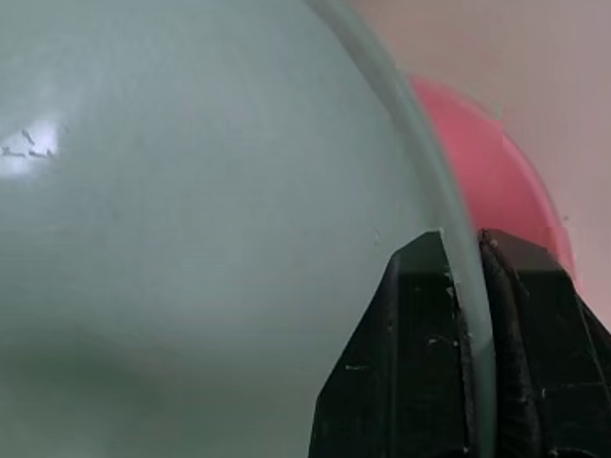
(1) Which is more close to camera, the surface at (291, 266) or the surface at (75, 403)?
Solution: Should be the surface at (291, 266).
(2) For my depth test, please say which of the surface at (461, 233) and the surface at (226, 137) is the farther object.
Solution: I think the surface at (226, 137).
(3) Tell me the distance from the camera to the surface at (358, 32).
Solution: About 0.09 meters from the camera.
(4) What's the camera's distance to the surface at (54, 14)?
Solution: Around 0.11 meters.
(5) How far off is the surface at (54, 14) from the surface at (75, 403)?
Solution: ~0.07 meters
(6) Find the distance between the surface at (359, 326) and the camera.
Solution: Roughly 0.07 meters.
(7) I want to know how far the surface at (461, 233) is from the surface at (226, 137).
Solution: They're about 0.05 meters apart.
